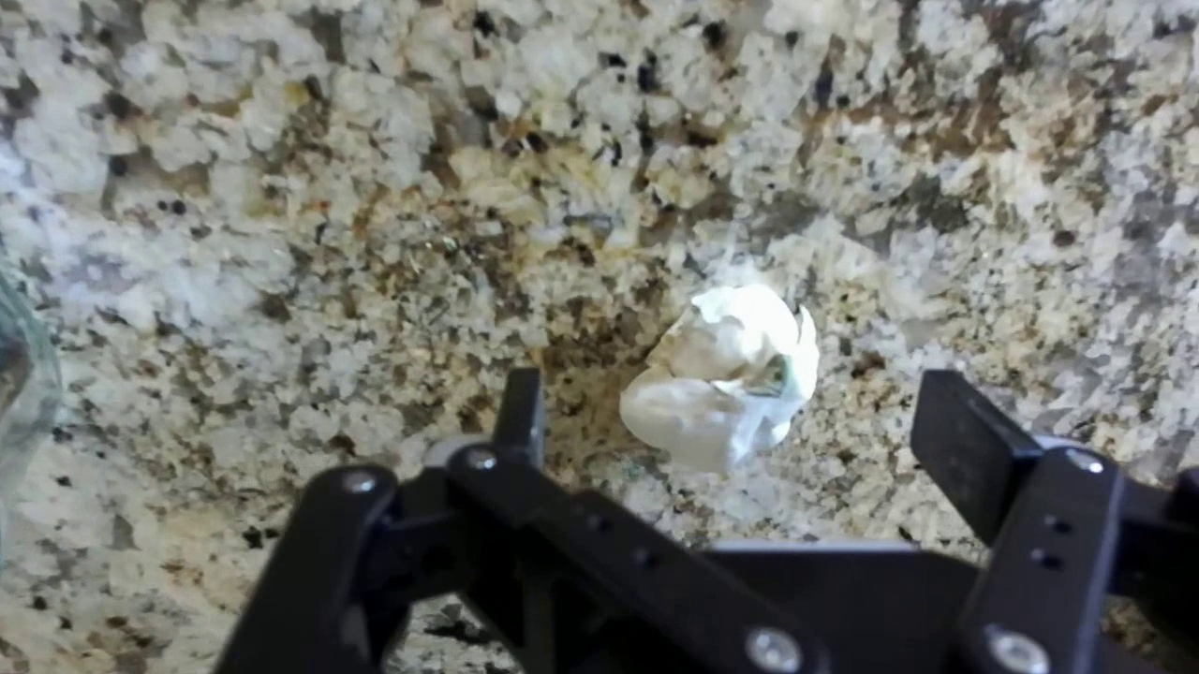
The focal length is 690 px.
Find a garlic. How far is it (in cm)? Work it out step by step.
Position in the image: (722, 389)
Opposite edges: (672, 457), (783, 302)
Size in pixels = √((783 − 672)² + (457 − 302)²) = 191 px
Real size ≈ 5.1 cm
Distance = focal length × real size / size in pixels = 690 × 5.1 / 191 = 18.4 cm
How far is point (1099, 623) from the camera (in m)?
0.074
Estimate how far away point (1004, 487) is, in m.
0.126
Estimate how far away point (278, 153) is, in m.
0.181
